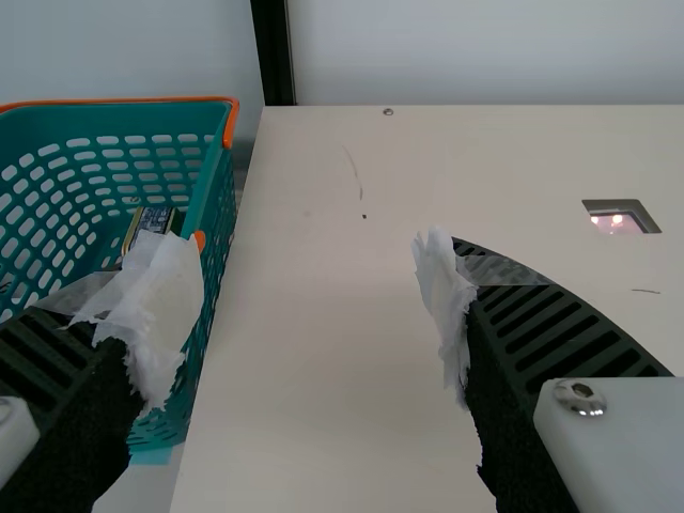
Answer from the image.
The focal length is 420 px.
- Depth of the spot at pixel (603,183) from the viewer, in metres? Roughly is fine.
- 0.45 m
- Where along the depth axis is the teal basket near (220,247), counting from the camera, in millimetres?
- 370 mm
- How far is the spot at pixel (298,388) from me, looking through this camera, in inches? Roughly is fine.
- 12 in
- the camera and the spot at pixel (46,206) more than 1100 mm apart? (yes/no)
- no
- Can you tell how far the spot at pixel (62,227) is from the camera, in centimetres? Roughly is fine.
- 52 cm
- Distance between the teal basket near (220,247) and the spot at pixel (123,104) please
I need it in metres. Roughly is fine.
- 0.23 m
